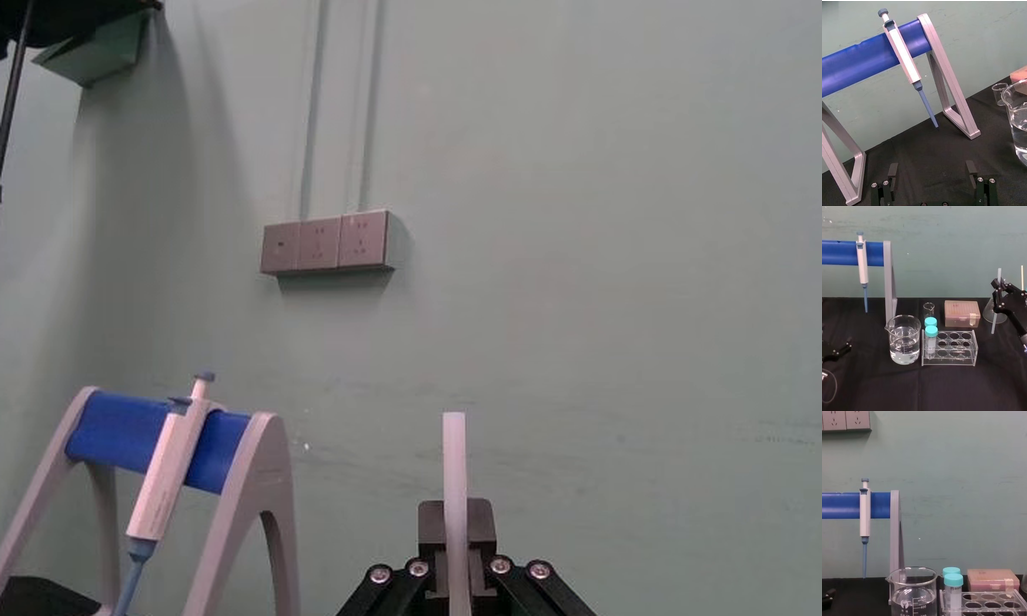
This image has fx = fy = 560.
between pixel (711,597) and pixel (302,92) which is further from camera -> pixel (302,92)
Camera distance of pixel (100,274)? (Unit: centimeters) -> 134
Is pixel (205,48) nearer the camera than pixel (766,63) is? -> no
